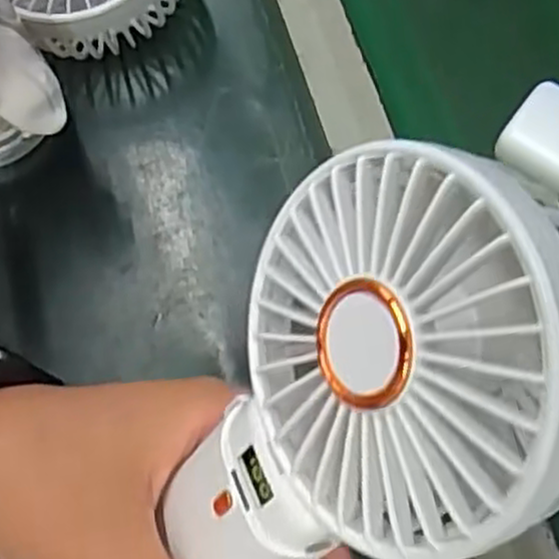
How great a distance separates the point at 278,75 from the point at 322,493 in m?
0.216

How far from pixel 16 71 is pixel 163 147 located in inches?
3.79

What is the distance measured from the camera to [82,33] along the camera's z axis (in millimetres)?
328

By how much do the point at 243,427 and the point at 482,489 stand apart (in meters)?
0.082

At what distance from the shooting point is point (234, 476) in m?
0.218

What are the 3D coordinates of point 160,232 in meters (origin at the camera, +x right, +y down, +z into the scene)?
(-0.051, -0.022, 0.333)

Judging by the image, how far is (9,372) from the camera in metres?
0.262

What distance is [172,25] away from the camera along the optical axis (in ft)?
1.210

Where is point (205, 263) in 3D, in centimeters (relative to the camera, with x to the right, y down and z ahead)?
(-3.1, -0.8, 33.0)

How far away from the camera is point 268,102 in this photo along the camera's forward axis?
0.345 metres

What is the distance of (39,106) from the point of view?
268mm

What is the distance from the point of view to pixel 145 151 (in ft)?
1.140

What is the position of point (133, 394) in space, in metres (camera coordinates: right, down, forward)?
(-0.046, 0.035, 0.257)

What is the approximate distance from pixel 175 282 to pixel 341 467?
16.4 cm

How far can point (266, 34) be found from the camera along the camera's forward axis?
35.4cm

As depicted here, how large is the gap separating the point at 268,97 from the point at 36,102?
115 mm

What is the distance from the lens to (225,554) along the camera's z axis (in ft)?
0.765
